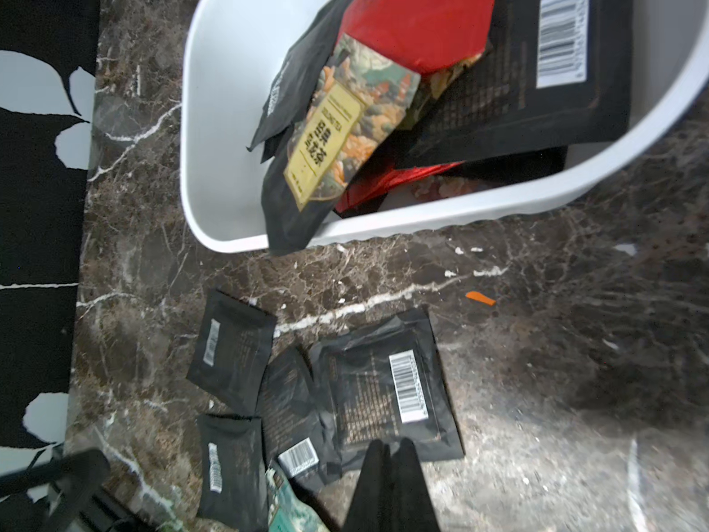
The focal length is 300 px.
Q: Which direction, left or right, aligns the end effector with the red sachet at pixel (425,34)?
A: Right
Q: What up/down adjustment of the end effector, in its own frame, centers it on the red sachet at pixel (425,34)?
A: Up by 115 millimeters
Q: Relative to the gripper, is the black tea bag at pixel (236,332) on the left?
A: Yes
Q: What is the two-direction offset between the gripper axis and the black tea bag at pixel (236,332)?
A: Left by 124 millimeters, down by 60 millimeters
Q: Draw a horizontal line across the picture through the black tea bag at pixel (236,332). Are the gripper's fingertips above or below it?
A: Below
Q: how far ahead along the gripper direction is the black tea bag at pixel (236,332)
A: 138 millimeters
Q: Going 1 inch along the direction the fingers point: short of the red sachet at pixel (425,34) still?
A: Yes
